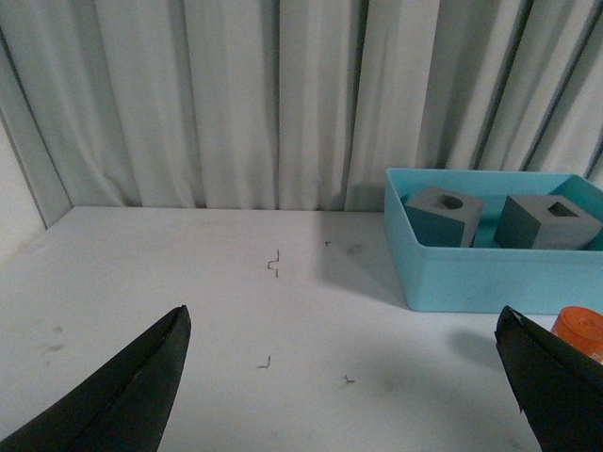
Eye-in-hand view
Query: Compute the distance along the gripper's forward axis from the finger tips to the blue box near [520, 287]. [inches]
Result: 10.8 inches
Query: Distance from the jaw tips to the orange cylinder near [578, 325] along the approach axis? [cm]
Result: 18.2 centimeters
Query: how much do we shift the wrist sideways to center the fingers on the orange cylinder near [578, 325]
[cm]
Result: right: 25.3 centimeters
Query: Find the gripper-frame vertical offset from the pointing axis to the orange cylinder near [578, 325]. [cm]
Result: down: 18.3 centimeters
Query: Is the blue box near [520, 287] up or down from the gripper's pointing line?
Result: down
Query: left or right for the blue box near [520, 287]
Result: right
